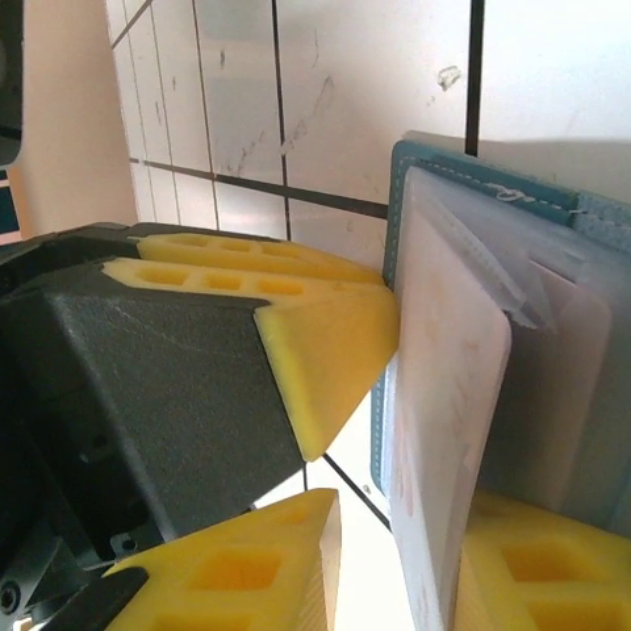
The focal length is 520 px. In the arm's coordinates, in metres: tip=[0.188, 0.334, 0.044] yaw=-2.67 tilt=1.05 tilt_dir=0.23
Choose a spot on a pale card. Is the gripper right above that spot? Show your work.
Pale card: at (446, 434)
Spot straight below the gripper: (481, 477)
Error right in the image ≈ 0.010 m, after correcting for the viewing angle (in raw pixels, the point is left of the landing spot)
Error up in the image ≈ 0.019 m
Image right, in the arm's axes = (cos(yaw), sin(yaw)) = (cos(-2.67), sin(-2.67)) = (-0.891, -0.454)
Image up, in the arm's axes = (-sin(yaw), cos(yaw)) = (0.454, -0.891)
Move = error right * image right + error up * image up = 0.010 * (-0.891, -0.454) + 0.019 * (0.454, -0.891) = (0.000, -0.021) m
Goal = tip + move = (0.188, 0.334) + (0.000, -0.021) = (0.188, 0.313) m
Length of the move = sqrt(0.000^2 + (-0.021)^2) = 0.021 m
Lined up (within 0.02 m)? 0.021 >= 0.02, so no
